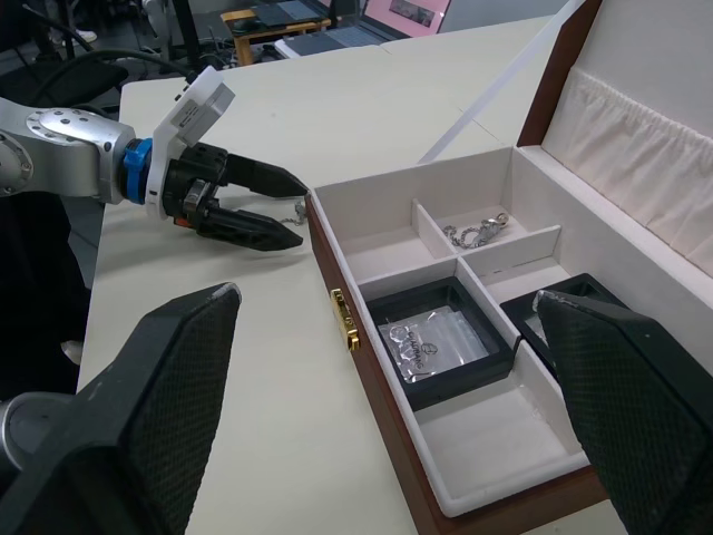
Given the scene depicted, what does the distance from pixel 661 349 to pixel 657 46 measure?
26.3 cm

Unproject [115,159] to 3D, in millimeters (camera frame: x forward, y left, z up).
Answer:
(319, 176, 77)

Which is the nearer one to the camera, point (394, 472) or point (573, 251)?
point (394, 472)

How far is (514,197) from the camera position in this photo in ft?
1.126

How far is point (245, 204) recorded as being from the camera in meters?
0.396

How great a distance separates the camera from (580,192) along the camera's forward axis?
0.293 m

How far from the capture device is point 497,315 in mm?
255

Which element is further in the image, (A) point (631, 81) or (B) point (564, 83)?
(B) point (564, 83)

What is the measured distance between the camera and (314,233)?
31.0 centimetres

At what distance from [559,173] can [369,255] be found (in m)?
0.150

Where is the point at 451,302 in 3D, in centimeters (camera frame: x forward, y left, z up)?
(28.4, -6.4, -2.5)

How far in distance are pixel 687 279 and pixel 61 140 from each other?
40.4 centimetres

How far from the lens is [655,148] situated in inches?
9.94

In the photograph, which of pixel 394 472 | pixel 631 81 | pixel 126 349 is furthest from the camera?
pixel 631 81

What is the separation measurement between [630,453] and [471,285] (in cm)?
20.6

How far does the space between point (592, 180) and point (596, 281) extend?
0.242ft

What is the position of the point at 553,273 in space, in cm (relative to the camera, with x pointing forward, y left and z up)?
(30.3, -13.9, -0.6)

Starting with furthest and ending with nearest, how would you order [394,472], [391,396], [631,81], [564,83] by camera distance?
[564,83]
[631,81]
[394,472]
[391,396]

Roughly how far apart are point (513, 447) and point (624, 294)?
4.60 inches

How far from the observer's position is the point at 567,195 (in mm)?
289

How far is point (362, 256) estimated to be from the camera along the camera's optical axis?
32.8 centimetres

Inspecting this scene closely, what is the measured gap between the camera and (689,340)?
0.225m
